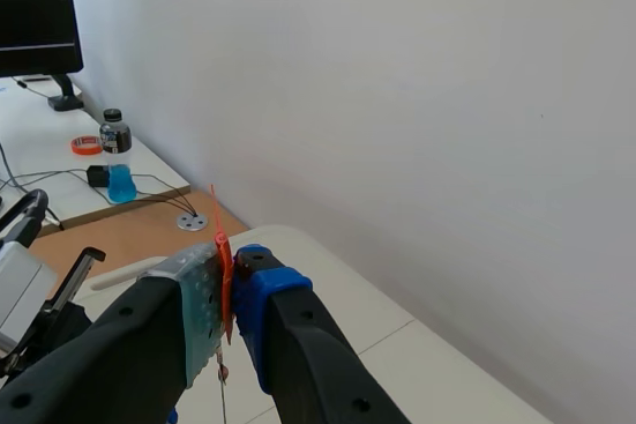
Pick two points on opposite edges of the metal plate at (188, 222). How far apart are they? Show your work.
Real size: about 7.4 cm
Edge pixels: (177, 221), (208, 221)
Size in pixels = 208 - 177 = 31 px
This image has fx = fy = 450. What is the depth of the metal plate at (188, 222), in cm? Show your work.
Distance = focal length * real size / size in pixels = 450 * 7.4 / 31 = 107.4 cm
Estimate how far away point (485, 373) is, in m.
0.511
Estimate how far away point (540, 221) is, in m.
0.549
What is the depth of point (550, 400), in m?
0.614
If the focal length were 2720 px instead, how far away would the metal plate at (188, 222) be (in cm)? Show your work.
Distance = focal length * real size / size in pixels = 2720 * 7.4 / 31 = 649.3 cm
